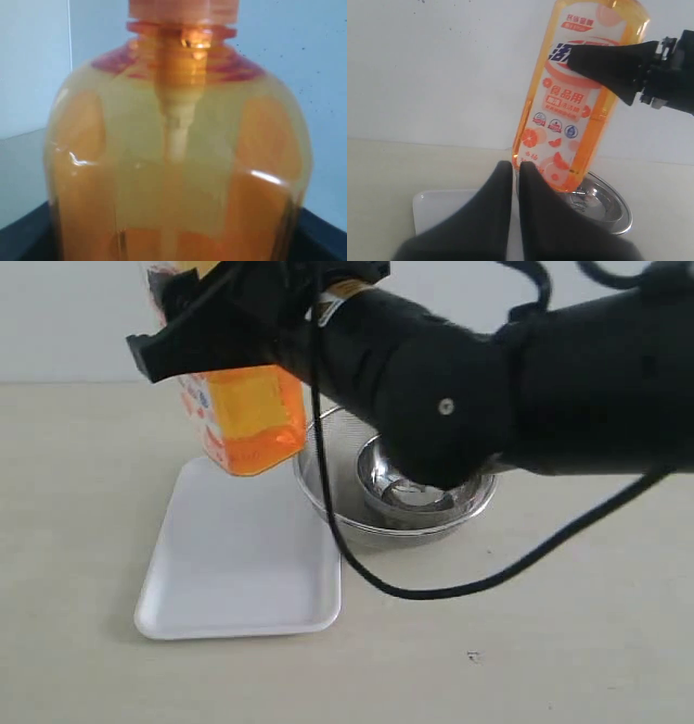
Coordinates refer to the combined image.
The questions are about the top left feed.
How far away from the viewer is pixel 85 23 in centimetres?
69.9

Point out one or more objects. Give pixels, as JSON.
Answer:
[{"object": "orange soap bottle", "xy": [179, 179]}]

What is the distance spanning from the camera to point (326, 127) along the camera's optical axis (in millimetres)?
408

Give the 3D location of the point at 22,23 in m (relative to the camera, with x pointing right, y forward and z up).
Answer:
(-0.359, 0.645, 0.228)

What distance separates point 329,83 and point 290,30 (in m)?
0.10

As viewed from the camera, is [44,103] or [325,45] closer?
[325,45]

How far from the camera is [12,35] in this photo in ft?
2.10

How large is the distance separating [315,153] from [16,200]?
545 millimetres

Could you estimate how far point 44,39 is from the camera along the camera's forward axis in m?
0.70

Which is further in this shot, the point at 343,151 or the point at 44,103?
the point at 44,103

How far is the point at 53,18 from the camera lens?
2.284 ft

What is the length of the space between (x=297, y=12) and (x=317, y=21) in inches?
1.23

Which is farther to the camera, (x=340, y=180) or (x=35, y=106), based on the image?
(x=35, y=106)

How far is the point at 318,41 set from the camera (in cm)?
39.1

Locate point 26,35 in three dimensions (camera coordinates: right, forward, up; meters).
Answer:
(-0.358, 0.663, 0.204)

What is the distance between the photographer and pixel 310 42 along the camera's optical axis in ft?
1.30

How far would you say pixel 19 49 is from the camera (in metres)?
0.66

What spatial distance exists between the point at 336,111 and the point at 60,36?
2.200 ft
